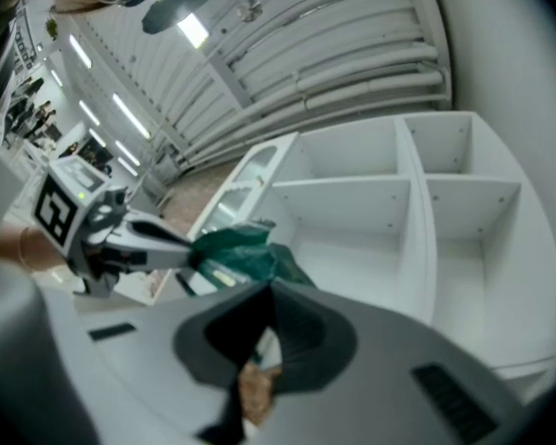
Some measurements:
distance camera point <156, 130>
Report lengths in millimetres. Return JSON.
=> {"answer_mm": 2468}
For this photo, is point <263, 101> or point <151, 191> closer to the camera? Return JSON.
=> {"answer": "point <263, 101>"}
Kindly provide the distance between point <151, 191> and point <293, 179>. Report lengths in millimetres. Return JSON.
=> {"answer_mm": 3629}
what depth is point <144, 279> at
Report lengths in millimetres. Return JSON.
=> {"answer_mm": 1006}
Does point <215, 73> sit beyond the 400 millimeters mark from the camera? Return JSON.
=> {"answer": true}
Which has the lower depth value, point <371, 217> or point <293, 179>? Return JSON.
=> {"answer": "point <371, 217>"}
